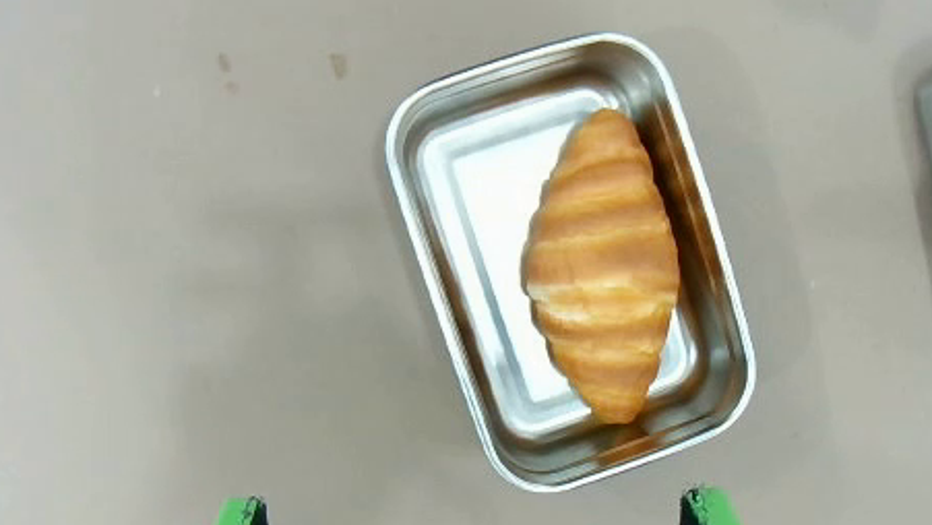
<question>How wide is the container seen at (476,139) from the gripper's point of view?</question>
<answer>approximately 0.133 metres</answer>
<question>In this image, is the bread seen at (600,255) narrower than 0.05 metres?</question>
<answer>no</answer>
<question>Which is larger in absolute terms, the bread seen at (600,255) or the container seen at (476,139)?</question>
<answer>the container</answer>
